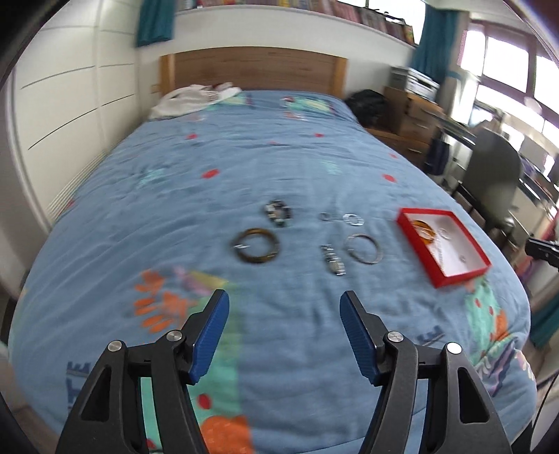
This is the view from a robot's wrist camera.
Tell which is farther away: the spot at <234, 277> or the spot at <201, 129>. Reply in plain English. -> That's the spot at <201, 129>.
What is the depth value of the spot at <175, 78>? Reply in plain English. -> About 48.4 inches.
Is the camera closer to the spot at <313, 321> than to the spot at <243, 86>? Answer yes or no. -> Yes
The spot at <206, 72> further away than the spot at <289, 214>? Answer yes or no. -> Yes
